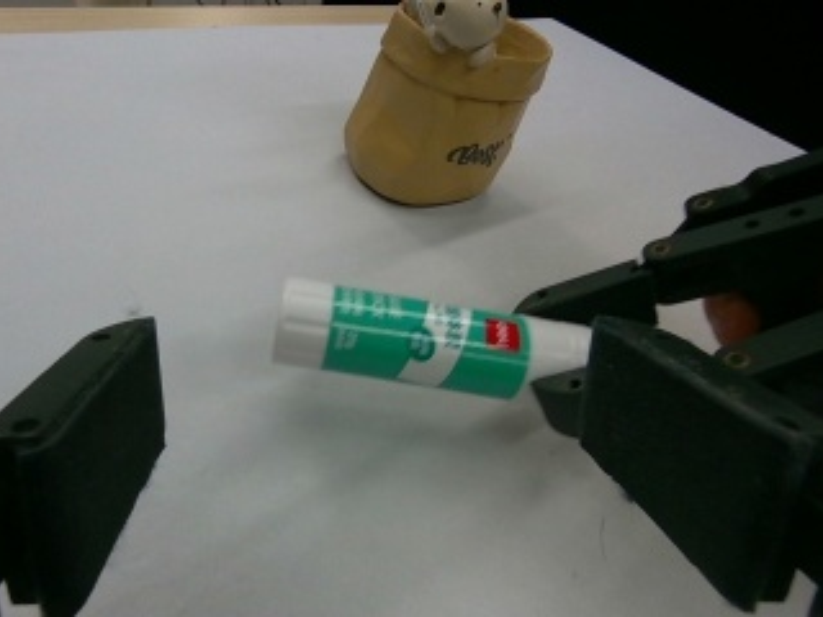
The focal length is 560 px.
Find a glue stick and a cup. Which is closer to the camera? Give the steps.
Glue stick: at (399, 340), depth ≈ 15.1 cm
Cup: at (446, 116), depth ≈ 24.7 cm
Comparison: 15.1 < 24.7
Answer: glue stick
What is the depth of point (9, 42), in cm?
32.2
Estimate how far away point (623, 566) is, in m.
0.166
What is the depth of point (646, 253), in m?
0.168
